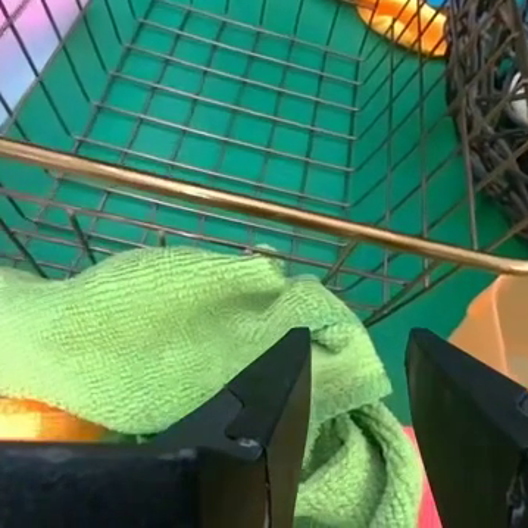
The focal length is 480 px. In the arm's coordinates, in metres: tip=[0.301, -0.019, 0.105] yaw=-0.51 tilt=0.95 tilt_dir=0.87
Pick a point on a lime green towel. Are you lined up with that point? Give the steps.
Lime green towel: pixel (344, 359)
Spot straight below the gripper: (331, 367)
Gap right in the picture: about 0.003 m
Gap up in the picture: about 0.002 m
Picture right, in the arm's axes = (cos(yaw), sin(yaw)) = (cos(-0.51), sin(-0.51)) = (0.873, -0.488)
Picture up, in the arm's axes = (-sin(yaw), cos(yaw)) = (0.488, 0.873)
Move = gap right * picture right + gap up * picture up = 0.003 * (0.873, -0.488) + 0.002 * (0.488, 0.873) = (0.004, 0.000) m
Goal = tip + move = (0.301, -0.019) + (0.004, 0.000) = (0.305, -0.019) m
Length of the move = sqrt(0.004^2 + 0.000^2) = 0.004 m
Lined up (within 0.02 m)? 0.004 < 0.02, so yes
